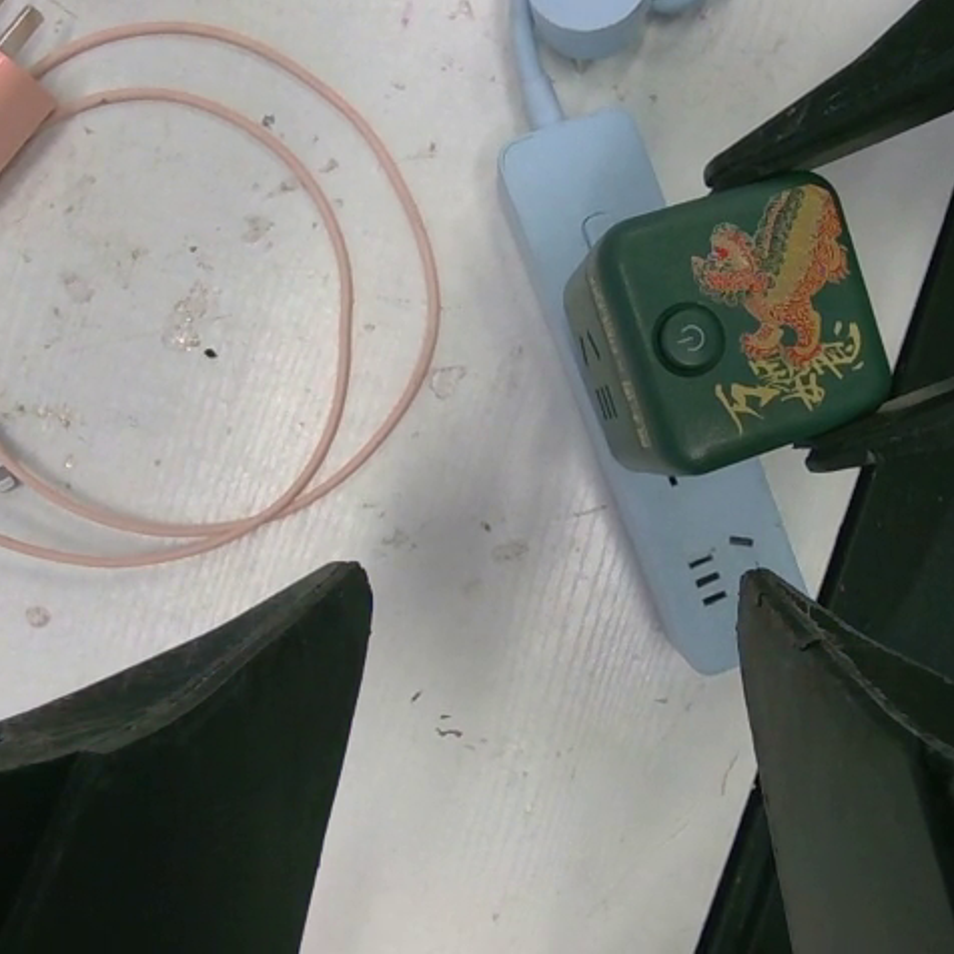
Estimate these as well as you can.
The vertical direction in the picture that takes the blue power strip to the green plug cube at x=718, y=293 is up.
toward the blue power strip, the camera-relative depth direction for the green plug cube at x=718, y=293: farther
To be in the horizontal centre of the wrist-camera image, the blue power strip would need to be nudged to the left.
